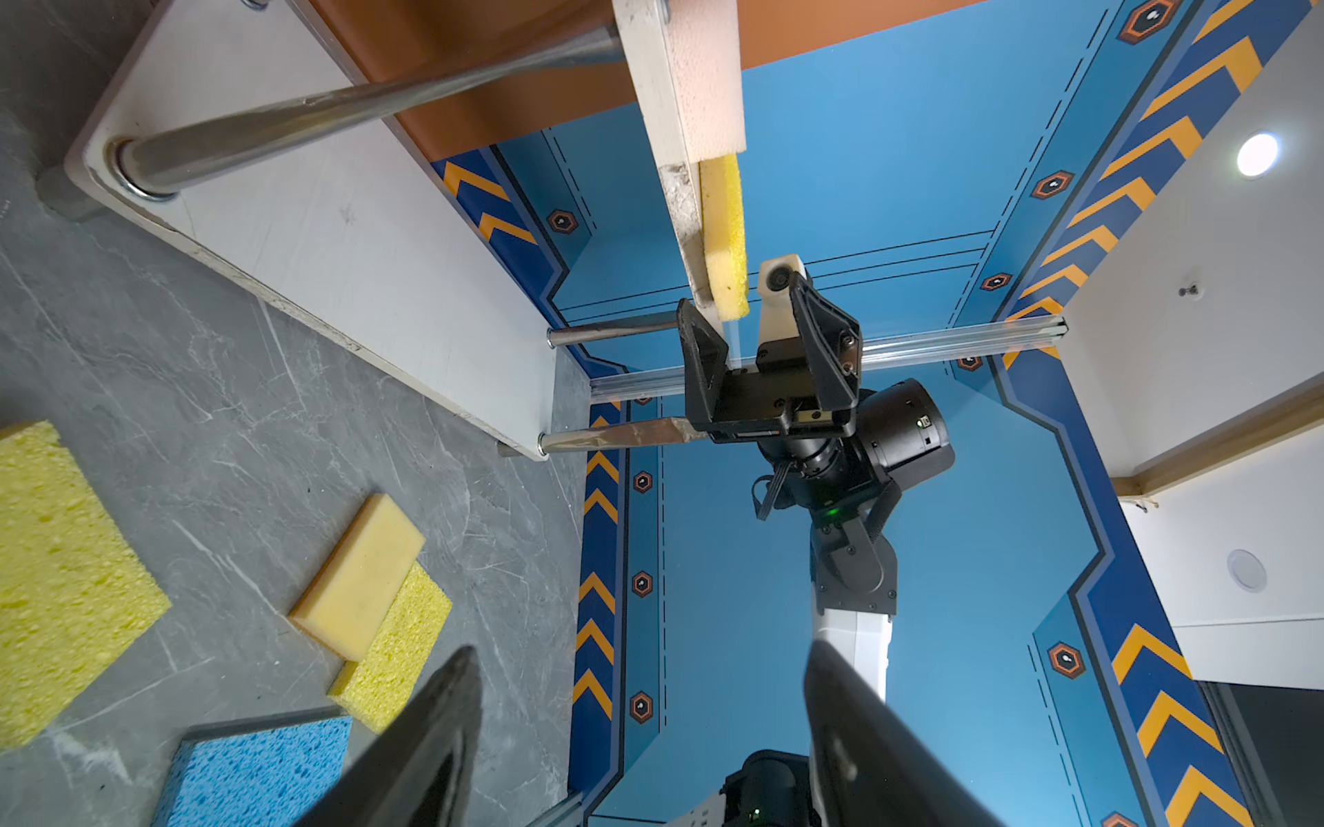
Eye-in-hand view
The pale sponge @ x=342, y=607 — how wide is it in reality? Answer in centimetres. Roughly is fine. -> 7
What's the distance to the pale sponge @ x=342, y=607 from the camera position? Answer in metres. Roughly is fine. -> 0.38
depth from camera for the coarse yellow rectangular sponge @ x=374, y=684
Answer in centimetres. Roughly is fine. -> 41
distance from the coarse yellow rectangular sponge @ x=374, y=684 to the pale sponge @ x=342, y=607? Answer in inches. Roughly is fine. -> 3
